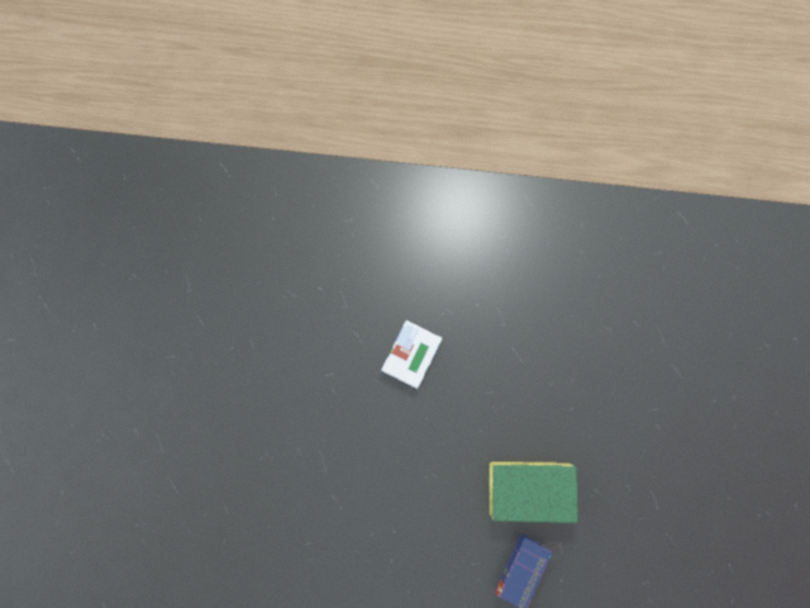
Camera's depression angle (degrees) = 81
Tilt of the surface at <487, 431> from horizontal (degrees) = 0
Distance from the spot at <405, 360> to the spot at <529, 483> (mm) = 183
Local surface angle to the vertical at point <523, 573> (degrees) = 90
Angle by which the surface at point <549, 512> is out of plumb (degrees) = 90
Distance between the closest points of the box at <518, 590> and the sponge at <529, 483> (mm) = 16
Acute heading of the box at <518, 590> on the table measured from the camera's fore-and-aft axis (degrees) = 27
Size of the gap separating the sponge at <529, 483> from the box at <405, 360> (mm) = 113
